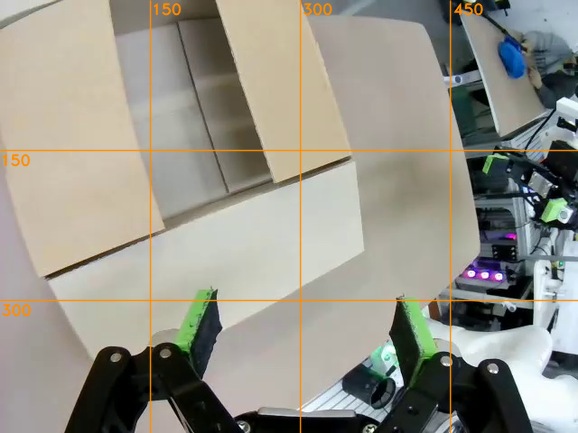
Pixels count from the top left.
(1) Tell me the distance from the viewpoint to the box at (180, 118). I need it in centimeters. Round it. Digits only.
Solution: 37
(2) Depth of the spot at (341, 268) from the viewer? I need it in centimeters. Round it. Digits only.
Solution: 50
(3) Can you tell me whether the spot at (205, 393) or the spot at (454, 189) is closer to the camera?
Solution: spot at (205, 393)
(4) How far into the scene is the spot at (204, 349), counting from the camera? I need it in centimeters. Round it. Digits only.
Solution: 11
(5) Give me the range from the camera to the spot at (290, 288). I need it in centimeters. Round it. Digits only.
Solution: 34
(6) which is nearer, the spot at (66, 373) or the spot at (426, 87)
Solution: spot at (66, 373)
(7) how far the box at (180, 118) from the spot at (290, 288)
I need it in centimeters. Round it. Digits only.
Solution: 24
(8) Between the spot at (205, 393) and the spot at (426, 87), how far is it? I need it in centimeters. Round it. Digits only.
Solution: 71
